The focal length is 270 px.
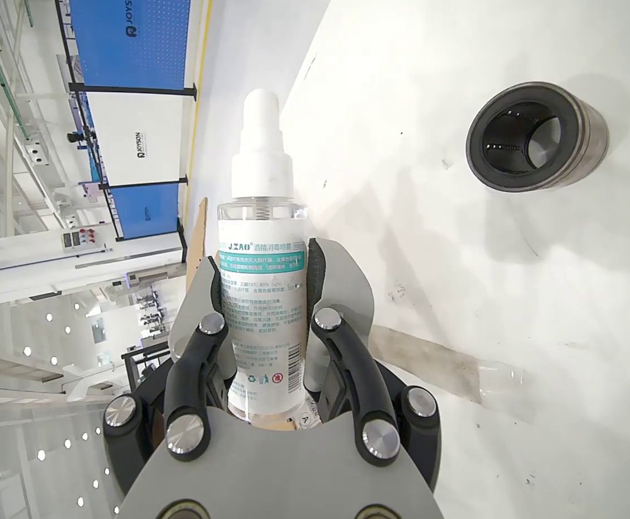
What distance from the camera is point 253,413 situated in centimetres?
11.4

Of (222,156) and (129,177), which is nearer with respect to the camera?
(222,156)

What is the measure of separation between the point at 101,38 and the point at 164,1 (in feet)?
2.035

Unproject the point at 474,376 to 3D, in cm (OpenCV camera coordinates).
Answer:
(14.1, 10.6, 24.6)

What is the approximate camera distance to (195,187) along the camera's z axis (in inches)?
140.51

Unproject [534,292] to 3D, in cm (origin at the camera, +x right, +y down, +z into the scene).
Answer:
(15.6, 2.4, 19.7)

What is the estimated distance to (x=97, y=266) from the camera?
144.70 inches

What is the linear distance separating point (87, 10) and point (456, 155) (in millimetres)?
3071

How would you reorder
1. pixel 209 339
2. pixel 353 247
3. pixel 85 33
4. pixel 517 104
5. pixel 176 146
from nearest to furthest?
pixel 209 339 → pixel 517 104 → pixel 353 247 → pixel 85 33 → pixel 176 146

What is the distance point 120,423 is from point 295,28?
1.747 meters

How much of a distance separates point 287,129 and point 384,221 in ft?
0.724

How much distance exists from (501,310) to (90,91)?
3514 mm

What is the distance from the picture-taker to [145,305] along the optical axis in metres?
4.917

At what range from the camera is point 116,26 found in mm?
1951

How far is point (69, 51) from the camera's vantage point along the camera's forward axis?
194.7cm

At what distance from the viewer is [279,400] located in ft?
0.375

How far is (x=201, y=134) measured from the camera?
9.599 ft

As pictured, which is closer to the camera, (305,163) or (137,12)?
(305,163)

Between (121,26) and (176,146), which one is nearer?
(121,26)

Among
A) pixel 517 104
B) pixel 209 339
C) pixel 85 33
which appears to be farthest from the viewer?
pixel 85 33

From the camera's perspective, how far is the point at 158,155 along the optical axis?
321.2 cm

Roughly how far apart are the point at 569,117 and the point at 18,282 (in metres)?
4.690

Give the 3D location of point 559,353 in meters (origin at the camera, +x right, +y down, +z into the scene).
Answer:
(0.171, 0.067, 0.190)
